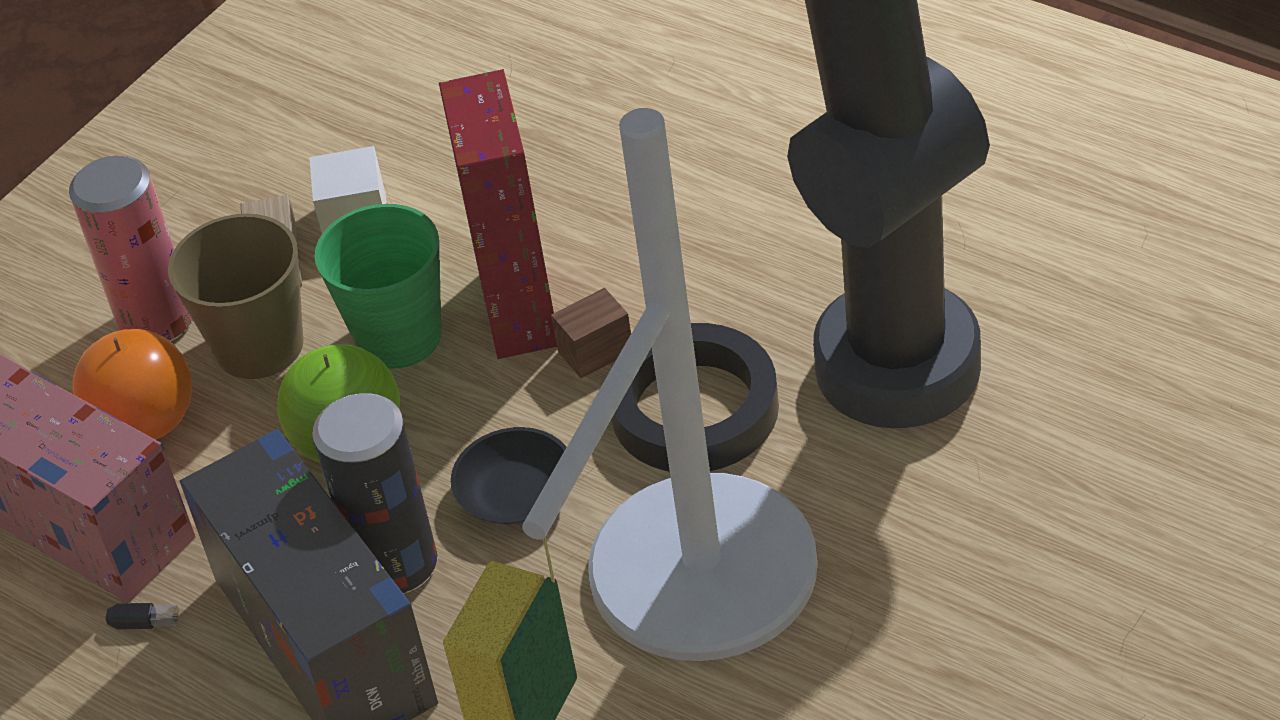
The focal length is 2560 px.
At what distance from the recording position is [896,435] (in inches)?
63.65

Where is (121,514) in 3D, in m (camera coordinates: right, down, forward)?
(-0.313, 0.093, 1.548)

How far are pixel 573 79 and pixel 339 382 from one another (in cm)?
38.4

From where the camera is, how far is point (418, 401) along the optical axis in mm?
1680

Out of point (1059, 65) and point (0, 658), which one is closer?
point (0, 658)

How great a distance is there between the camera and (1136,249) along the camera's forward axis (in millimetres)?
1706

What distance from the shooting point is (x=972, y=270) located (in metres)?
1.708

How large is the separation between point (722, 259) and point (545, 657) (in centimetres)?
47.9

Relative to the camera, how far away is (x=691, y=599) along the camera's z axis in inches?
60.13

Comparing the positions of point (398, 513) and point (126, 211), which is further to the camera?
point (126, 211)

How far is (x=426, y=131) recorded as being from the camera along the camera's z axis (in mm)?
1862

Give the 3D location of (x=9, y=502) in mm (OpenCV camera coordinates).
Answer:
(-393, 89, 1600)

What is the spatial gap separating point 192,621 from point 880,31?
55.3 cm

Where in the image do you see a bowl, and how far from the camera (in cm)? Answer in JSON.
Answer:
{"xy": [505, 473], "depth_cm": 162.4}

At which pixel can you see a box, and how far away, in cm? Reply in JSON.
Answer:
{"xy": [500, 212], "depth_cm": 160.4}

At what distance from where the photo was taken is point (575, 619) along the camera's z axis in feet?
5.065

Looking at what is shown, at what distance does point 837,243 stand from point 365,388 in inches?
13.69

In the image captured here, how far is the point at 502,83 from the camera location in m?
1.620

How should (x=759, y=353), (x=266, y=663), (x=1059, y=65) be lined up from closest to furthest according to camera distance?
(x=266, y=663)
(x=759, y=353)
(x=1059, y=65)
